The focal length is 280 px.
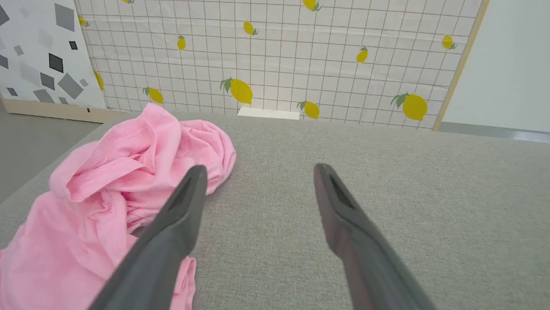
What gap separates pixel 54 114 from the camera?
1.119 m

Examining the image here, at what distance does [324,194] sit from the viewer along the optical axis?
0.094m

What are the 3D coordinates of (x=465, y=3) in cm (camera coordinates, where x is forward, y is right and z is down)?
(75.5, 51.3, -40.9)

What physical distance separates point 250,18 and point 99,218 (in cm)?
77.4

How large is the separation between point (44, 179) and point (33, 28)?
0.955 m

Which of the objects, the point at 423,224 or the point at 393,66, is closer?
the point at 423,224

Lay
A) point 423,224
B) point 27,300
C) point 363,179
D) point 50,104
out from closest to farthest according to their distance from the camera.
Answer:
point 27,300 → point 423,224 → point 363,179 → point 50,104

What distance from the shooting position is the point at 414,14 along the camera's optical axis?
0.781 m

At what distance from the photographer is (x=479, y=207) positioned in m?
0.304

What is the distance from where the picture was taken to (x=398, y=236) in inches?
10.43

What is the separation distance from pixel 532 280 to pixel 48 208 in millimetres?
415

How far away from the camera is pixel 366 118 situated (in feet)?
3.158

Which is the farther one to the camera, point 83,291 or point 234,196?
point 234,196

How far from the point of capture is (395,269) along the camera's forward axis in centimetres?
6.5

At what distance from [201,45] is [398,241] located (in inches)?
33.21

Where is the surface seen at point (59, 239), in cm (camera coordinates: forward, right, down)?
(21.0, -18.2, 7.1)

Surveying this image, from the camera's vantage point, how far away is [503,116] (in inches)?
43.87

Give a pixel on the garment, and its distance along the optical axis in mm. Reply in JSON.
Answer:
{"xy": [101, 219], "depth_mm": 212}
